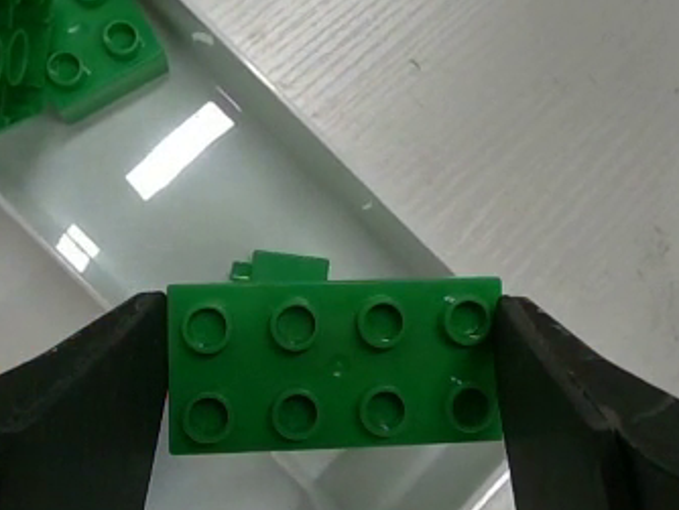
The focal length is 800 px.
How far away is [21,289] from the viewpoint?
0.22m

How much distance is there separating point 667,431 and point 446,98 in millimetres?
169

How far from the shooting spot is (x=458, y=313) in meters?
0.15

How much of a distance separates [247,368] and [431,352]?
0.112 ft

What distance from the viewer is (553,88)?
244 millimetres

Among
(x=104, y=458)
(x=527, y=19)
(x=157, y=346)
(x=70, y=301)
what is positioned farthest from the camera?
(x=527, y=19)

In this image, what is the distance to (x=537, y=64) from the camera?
244mm

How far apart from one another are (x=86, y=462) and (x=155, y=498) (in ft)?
0.41

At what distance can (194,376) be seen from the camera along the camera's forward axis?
14.7 cm

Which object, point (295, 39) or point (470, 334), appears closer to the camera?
point (470, 334)

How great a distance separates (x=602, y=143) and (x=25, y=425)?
204mm

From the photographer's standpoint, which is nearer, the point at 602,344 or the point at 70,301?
the point at 70,301

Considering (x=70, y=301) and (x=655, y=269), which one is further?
(x=655, y=269)

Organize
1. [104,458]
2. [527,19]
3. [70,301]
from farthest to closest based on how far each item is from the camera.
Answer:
[527,19], [70,301], [104,458]

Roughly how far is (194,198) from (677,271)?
0.15m

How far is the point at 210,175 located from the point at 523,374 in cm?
12.9

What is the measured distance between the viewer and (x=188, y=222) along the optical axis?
0.741ft

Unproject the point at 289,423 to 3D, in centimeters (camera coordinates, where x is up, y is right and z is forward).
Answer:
(-3.1, -0.9, 14.8)

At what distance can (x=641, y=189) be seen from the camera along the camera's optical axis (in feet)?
0.81

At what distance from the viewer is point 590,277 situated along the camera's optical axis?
0.24 meters

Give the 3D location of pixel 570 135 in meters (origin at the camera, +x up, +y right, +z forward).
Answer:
(0.038, 0.072, 0.244)

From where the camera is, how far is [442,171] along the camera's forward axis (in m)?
0.24

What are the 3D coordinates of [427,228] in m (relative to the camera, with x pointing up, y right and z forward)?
(0.008, 0.027, 0.237)
